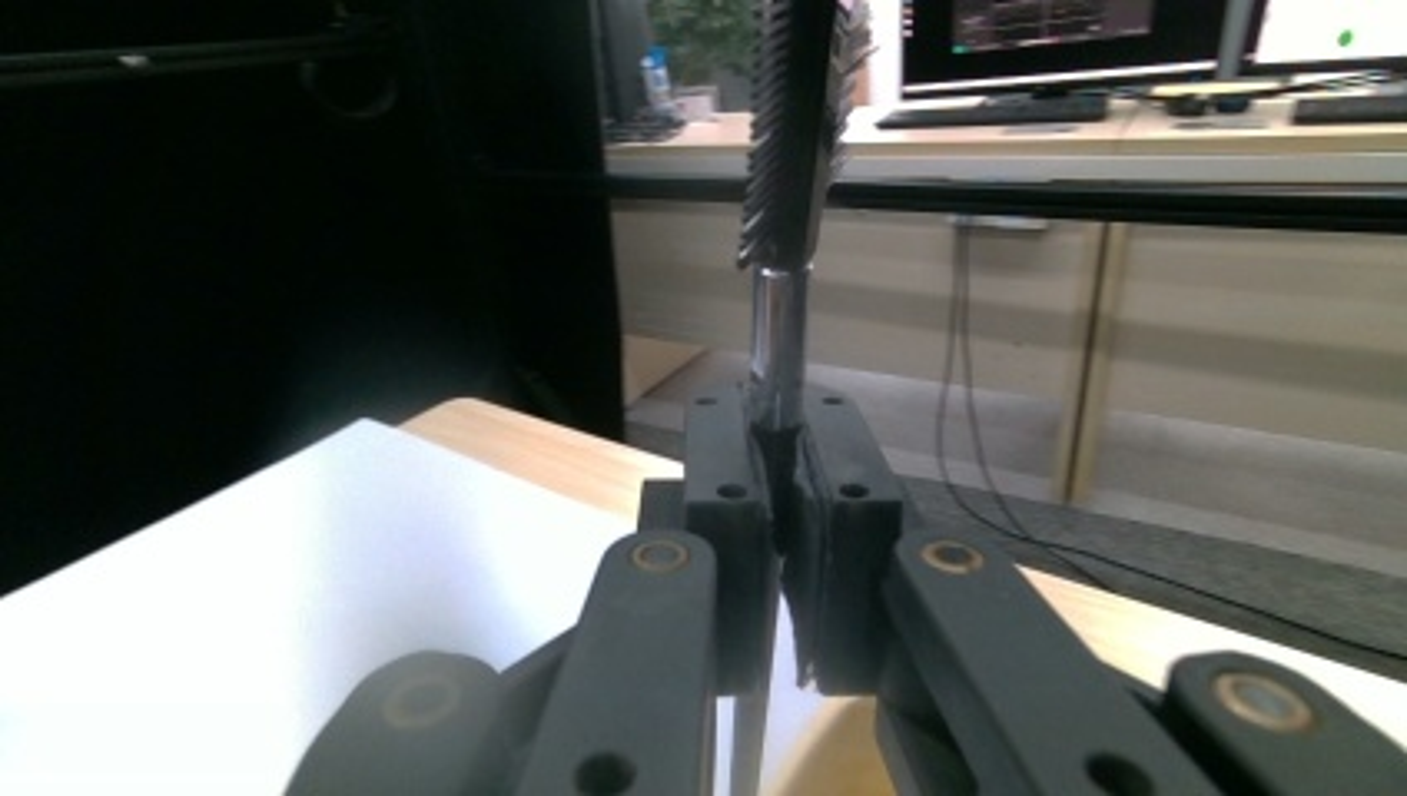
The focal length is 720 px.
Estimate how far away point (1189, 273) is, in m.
1.20
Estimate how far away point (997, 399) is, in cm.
147.9
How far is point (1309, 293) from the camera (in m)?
1.12
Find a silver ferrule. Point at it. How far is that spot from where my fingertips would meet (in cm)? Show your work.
Where the fingertips would meet: pixel (759, 438), depth ≈ 11.2 cm
Silver ferrule: pixel (778, 286), depth ≈ 8.6 cm
Ahead = object depth − fingertip depth = 8.6 − 11.2 = -2.6 cm
Right of the fingertips ≈ 0.0 cm
Down from the fingertips ≈ -2.0 cm
Total distance = √(ahead² + right² + down²) = √((-2.6)² + 0.0² + (-2.0)²) = 3.3 cm
